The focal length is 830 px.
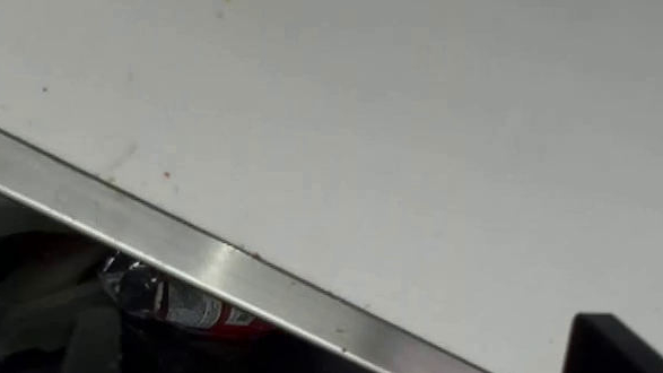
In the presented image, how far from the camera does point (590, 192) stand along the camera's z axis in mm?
302

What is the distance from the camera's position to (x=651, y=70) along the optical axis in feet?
0.974

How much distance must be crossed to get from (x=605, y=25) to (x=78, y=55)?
0.549ft

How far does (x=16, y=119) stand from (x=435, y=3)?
13.6 cm

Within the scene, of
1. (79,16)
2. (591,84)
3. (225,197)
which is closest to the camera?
(79,16)

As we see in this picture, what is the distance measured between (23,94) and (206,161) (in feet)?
0.201

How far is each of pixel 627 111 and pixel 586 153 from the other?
18 millimetres

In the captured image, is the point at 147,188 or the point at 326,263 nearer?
the point at 147,188

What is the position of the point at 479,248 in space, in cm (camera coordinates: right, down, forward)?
(4.9, 2.2, 29.7)

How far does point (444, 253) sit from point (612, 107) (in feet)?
0.234

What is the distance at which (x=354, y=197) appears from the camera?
0.282 metres

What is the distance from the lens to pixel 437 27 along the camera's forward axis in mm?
275

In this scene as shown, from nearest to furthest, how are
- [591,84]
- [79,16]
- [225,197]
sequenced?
[79,16], [225,197], [591,84]

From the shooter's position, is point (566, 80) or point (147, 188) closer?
point (147, 188)

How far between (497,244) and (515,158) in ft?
0.098

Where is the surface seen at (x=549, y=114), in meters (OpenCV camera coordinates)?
(0.069, -0.023, 0.292)

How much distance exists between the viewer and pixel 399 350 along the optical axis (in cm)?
29.7

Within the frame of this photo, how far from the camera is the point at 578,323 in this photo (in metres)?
0.164

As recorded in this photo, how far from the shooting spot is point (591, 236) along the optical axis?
1.005 feet

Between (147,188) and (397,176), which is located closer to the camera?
(147,188)

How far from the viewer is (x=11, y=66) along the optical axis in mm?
245

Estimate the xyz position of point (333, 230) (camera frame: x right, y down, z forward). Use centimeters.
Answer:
(0.0, 1.5, 28.3)

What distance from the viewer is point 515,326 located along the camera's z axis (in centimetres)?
30.8
